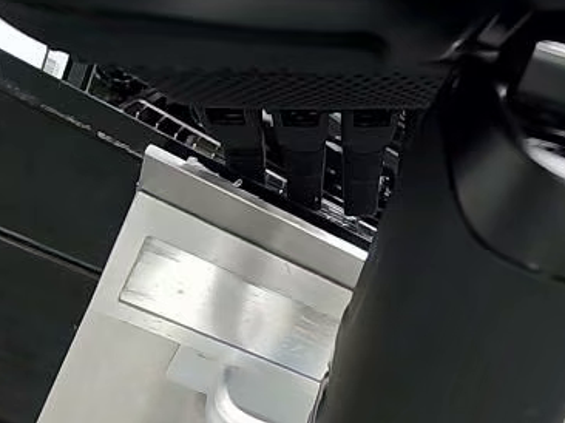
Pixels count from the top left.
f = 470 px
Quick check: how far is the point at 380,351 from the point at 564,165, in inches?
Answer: approx. 2 inches
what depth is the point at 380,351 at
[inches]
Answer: approx. 4 inches
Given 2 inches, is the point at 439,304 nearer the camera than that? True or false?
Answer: false
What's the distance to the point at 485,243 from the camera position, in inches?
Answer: approx. 3 inches
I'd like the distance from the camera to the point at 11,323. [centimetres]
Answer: approx. 29 centimetres
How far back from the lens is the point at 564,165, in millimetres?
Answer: approx. 60 millimetres
